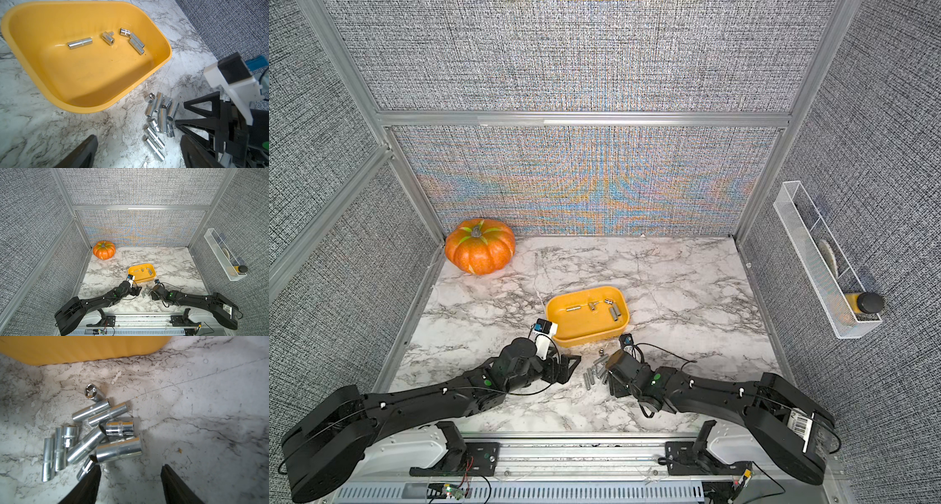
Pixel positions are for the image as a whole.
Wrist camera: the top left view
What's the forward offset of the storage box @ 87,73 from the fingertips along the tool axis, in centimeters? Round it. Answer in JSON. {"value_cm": 10}
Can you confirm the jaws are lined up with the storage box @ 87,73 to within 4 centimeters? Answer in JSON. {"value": false}
